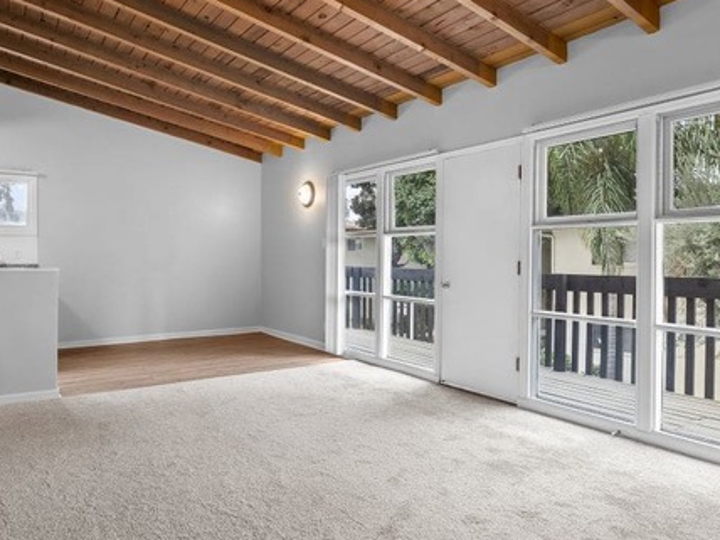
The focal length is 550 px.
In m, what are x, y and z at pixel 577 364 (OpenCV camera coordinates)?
(1.71, 0.74, 4.51)

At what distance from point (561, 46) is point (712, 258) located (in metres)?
1.59

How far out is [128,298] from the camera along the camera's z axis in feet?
21.2

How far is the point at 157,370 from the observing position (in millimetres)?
4933

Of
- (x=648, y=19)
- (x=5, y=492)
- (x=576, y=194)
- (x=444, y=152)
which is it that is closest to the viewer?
(x=5, y=492)

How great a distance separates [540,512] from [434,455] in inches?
28.6

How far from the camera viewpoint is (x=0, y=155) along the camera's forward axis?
5.62 m

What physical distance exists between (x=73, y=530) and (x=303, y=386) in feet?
8.29

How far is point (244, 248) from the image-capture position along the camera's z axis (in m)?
7.32

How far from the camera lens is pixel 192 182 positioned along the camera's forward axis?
22.6 ft

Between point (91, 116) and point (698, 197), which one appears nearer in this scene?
point (698, 197)

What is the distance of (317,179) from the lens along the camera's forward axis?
246 inches

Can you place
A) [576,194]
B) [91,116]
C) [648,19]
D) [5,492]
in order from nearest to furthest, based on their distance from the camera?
1. [5,492]
2. [648,19]
3. [576,194]
4. [91,116]

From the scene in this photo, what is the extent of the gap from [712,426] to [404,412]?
189 cm

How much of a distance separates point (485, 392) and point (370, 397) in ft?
2.91

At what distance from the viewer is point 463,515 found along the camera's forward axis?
2.32m

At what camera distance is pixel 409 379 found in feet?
16.0

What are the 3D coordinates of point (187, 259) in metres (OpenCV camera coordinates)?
(-2.21, -0.13, 6.89)

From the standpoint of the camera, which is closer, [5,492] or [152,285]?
[5,492]

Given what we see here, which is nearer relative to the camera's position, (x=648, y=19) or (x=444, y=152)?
(x=648, y=19)

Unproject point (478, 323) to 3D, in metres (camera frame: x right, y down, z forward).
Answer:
(0.91, 0.42, 4.38)

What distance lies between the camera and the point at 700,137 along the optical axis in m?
3.21

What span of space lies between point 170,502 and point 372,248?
3691 mm
